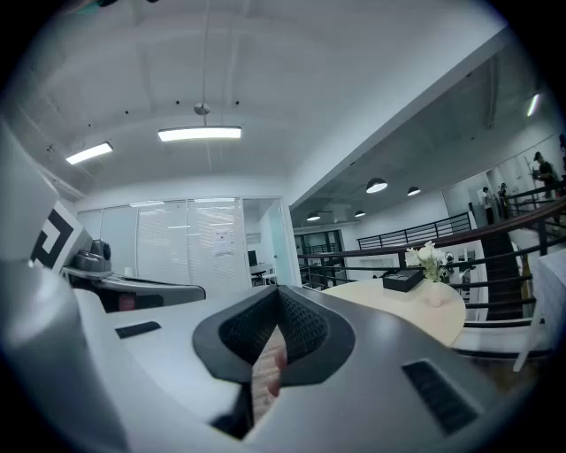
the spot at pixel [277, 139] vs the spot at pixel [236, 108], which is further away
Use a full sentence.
Between the spot at pixel [277, 139] and the spot at pixel [236, 108], the greater distance from the camera belongs to the spot at pixel [277, 139].

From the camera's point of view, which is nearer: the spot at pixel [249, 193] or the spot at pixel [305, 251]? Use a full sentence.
Between the spot at pixel [249, 193] and the spot at pixel [305, 251], the one more in the foreground is the spot at pixel [249, 193].

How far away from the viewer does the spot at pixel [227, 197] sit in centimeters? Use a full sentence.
Measured from the camera, the spot at pixel [227, 197] is 255 cm away.

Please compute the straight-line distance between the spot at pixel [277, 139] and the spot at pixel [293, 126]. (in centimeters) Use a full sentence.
The spot at pixel [277, 139] and the spot at pixel [293, 126] sit about 46 cm from each other.

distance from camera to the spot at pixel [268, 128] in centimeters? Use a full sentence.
The camera depth at the spot at pixel [268, 128] is 233 cm.

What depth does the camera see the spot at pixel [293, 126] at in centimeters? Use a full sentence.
Along the camera's viewing axis, the spot at pixel [293, 126] is 233 cm out.

